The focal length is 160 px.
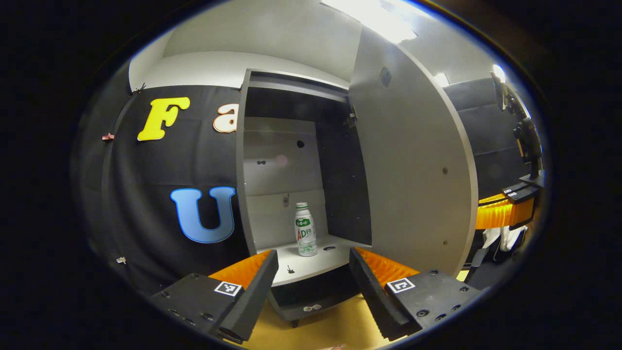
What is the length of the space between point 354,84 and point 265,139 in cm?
43.9

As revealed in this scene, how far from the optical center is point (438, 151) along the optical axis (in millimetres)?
263

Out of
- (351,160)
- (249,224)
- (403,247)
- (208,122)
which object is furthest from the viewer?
(208,122)

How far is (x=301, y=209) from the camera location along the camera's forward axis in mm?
498

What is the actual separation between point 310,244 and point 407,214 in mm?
323

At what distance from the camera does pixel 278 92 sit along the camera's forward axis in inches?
15.90

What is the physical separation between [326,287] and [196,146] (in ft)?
3.094

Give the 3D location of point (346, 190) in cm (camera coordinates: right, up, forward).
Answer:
(13.8, -6.2, 56.8)

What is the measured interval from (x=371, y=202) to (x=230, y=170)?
2.131ft

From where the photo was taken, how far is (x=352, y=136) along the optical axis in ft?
1.679

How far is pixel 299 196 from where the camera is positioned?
0.663m

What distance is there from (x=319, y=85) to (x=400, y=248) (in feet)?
2.109

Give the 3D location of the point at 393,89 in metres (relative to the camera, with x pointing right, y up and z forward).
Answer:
(0.239, 0.281, 0.332)

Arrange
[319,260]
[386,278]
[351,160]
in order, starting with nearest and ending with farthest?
[386,278]
[319,260]
[351,160]

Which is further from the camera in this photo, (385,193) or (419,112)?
(385,193)

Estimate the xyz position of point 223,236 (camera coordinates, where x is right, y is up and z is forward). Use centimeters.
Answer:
(-40.9, -32.8, 61.0)

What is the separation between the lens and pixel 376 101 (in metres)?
0.396

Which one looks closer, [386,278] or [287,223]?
[386,278]

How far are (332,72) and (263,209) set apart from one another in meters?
2.108

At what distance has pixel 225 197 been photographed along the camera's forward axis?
0.660 metres

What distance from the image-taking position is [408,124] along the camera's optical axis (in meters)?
0.319

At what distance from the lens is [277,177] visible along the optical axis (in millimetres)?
632

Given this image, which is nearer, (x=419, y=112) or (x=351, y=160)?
(x=419, y=112)
